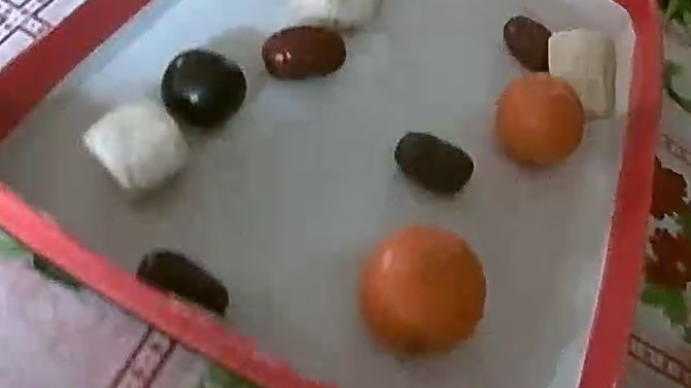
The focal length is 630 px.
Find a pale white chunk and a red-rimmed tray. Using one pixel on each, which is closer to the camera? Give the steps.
Pale white chunk: at (136, 142), depth ≈ 17.3 cm
Red-rimmed tray: at (284, 198), depth ≈ 20.1 cm
Comparison: 17.3 < 20.1
Closer to the camera: pale white chunk
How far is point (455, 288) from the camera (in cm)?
16.4
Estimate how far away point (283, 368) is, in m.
0.145
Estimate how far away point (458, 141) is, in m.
0.233
